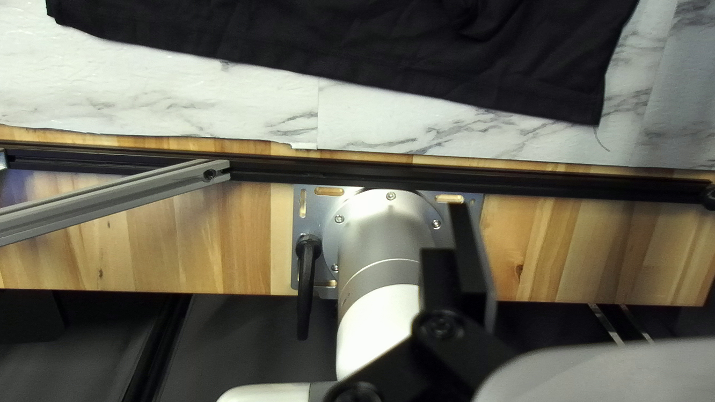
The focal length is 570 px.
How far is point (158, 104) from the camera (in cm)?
49.1
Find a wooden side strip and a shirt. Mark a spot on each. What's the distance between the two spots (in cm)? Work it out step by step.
Wooden side strip: pixel (161, 232), depth ≈ 55.6 cm
Shirt: pixel (322, 6), depth ≈ 46.5 cm
Difference in the image plane ≈ 25.3 cm
Depth difference = 55.6 − 46.5 = 9.1 cm
Total distance = √(difference in the image plane² + depth difference²) = √(25.3² + 9.1²) = 26.9 cm
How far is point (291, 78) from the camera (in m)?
0.49
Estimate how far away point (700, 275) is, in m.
0.64
